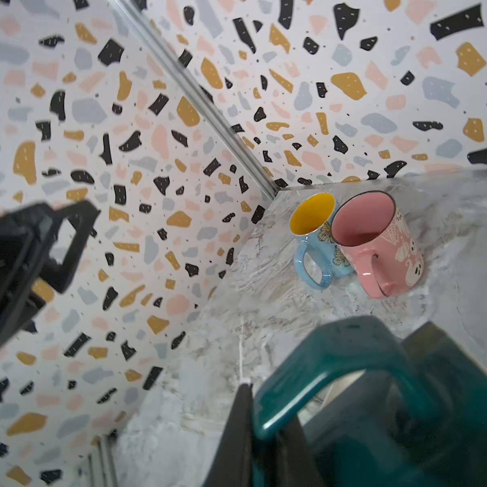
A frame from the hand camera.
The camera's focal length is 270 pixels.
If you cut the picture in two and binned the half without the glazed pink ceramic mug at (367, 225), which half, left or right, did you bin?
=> Left.
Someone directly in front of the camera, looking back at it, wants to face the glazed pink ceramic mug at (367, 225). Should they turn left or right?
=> Left.
